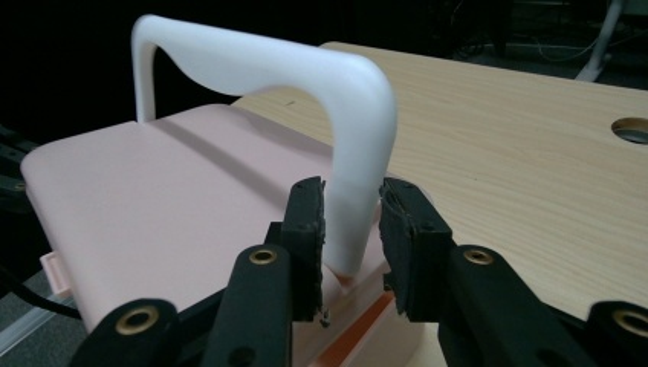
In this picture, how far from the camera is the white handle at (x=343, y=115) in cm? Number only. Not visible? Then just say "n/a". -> 9.0
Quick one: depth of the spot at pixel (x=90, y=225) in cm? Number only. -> 16.7
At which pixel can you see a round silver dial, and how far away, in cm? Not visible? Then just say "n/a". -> n/a
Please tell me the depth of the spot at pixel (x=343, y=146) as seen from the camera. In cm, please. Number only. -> 9.3
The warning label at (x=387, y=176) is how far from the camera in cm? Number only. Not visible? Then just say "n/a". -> n/a
